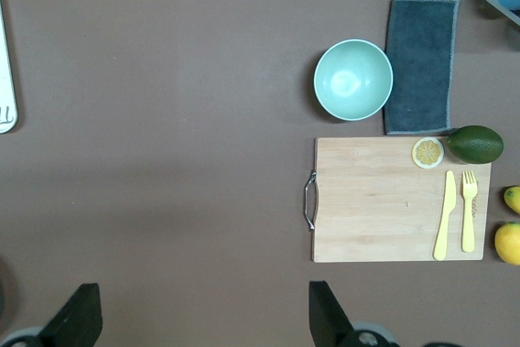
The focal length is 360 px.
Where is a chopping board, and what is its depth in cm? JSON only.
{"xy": [378, 210], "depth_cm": 65.9}
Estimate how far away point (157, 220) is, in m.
0.664
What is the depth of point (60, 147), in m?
0.644
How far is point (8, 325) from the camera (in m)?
0.691
